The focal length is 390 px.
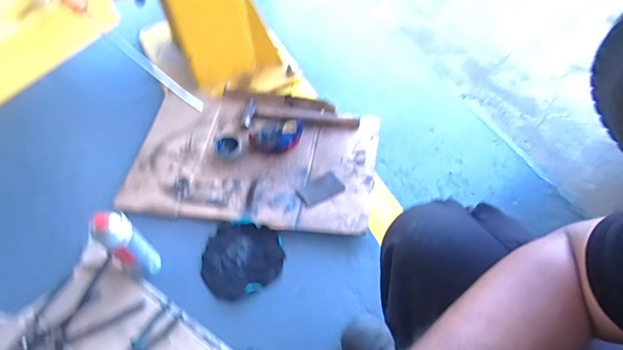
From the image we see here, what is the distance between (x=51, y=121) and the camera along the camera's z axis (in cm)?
114.5

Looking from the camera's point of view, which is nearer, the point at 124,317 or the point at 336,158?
the point at 124,317

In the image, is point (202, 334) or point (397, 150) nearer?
point (202, 334)

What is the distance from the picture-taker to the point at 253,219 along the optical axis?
36.59 inches

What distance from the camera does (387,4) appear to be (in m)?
1.658

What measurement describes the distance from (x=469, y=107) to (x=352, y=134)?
1.255ft

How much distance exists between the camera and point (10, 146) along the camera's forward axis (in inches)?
43.32

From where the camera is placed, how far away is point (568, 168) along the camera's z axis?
1.026 m

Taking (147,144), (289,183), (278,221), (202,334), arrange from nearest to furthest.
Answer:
1. (202,334)
2. (278,221)
3. (289,183)
4. (147,144)

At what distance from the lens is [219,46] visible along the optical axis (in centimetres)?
114.3

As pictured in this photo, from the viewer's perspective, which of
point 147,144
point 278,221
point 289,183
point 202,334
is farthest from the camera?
point 147,144

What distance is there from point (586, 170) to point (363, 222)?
650 millimetres

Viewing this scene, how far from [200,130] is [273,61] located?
0.314 m

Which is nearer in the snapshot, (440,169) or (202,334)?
(202,334)

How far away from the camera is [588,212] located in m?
0.979

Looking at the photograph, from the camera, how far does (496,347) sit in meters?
0.267

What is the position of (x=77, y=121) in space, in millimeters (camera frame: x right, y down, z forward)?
(-674, -153, 1149)

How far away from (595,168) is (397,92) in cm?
58.2

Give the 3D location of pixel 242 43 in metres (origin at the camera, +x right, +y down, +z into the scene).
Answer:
(-0.201, -0.383, 1.156)

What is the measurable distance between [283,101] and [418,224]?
82.0 centimetres

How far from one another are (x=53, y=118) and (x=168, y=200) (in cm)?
46.1

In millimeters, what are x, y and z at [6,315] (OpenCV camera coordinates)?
(-657, 306, 845)

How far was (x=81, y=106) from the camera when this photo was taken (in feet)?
3.816
